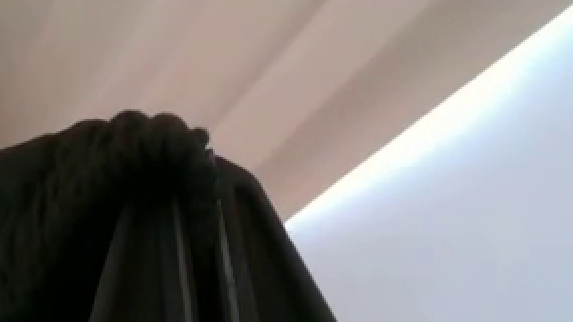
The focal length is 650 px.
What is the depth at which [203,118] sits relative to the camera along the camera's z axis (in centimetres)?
92.2

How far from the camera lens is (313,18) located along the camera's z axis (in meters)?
0.804

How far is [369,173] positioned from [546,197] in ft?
0.910

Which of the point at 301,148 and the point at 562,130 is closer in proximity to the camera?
the point at 562,130

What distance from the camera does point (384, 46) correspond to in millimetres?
853

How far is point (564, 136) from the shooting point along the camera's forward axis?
78.9 cm

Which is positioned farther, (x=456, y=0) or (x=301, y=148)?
(x=301, y=148)

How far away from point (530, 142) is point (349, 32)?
242 millimetres

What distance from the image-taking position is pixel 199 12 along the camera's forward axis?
0.779m

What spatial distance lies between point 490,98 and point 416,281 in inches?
9.73

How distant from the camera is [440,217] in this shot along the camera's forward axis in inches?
35.04

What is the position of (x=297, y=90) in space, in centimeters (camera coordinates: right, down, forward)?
(0.9, -9.5, 89.8)

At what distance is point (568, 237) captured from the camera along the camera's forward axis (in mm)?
750

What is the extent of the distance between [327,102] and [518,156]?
24.5 cm

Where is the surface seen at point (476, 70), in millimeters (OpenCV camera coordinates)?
(231, -113, 896)

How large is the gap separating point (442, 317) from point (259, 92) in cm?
36.8

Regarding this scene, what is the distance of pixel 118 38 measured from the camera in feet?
2.613

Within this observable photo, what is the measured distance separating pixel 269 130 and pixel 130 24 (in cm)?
27.3

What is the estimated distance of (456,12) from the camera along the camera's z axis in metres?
0.816

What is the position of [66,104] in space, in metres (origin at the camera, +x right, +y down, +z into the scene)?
(-0.311, -0.083, 0.884)
